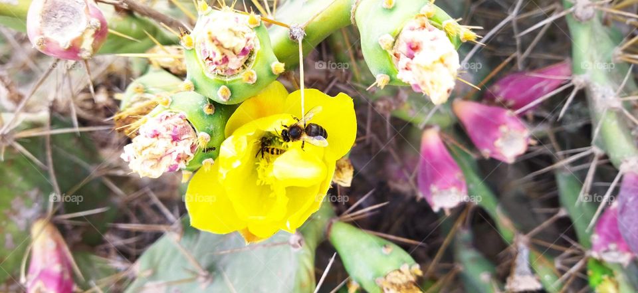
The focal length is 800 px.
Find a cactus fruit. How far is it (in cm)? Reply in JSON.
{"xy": [177, 135], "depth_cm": 22.3}
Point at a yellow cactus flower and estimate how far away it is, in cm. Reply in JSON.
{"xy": [270, 165], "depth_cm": 25.0}
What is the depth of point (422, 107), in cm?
31.6
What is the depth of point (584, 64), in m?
0.303
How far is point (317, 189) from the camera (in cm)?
23.4
